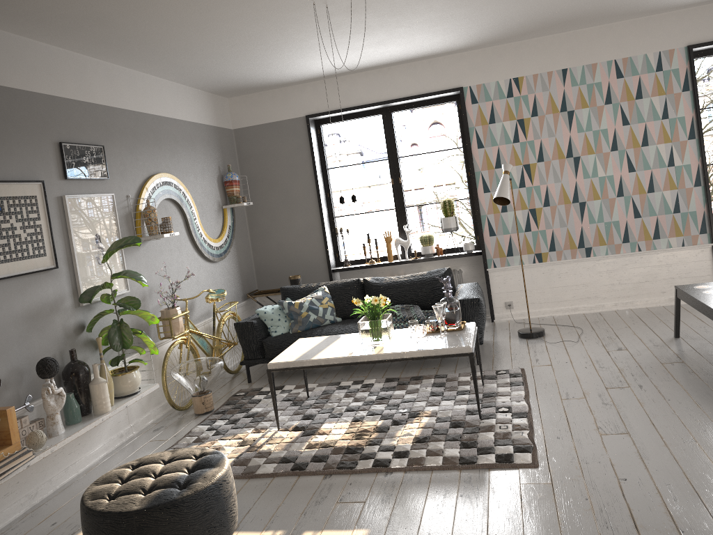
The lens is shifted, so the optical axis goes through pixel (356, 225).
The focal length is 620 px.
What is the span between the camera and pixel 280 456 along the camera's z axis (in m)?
3.90

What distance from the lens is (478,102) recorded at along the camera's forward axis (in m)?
6.77

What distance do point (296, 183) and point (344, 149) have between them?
31.8 m

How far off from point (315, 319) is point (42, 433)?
2.71 m

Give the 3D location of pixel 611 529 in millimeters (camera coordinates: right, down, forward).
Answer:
(1098, 1309, 2651)

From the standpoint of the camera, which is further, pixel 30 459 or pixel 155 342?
pixel 155 342

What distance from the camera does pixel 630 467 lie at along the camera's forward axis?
3.17 meters

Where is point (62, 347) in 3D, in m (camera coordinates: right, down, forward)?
(-2.01, 0.84, 4.20)

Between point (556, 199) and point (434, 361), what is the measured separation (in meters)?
2.33

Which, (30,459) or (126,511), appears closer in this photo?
(126,511)

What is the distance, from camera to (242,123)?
292 inches

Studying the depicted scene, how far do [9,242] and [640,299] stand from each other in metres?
5.87

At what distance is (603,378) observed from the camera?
4.53 metres

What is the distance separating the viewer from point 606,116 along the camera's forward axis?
255 inches

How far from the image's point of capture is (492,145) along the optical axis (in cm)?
677

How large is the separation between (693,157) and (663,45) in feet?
3.89

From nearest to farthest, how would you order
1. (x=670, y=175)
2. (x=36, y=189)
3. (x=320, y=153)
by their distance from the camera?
(x=36, y=189), (x=670, y=175), (x=320, y=153)

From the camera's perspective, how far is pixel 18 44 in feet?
13.7

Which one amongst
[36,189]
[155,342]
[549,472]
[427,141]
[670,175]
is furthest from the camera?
[427,141]

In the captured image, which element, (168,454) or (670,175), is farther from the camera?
(670,175)

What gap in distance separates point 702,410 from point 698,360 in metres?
1.03

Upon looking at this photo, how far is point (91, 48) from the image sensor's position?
4.71 meters

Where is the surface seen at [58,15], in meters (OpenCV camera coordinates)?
(-1.90, -1.34, 3.93)
